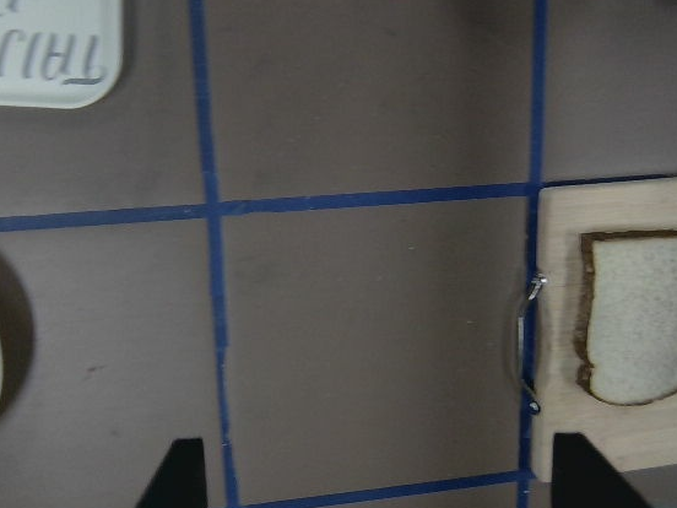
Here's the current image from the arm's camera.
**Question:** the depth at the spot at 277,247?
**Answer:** 41.1 cm

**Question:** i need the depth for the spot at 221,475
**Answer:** 44.4 cm

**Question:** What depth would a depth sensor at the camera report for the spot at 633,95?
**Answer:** 42.0 cm

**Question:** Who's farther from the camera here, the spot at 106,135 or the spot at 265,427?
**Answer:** The spot at 265,427

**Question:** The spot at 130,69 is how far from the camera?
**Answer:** 37.2 cm

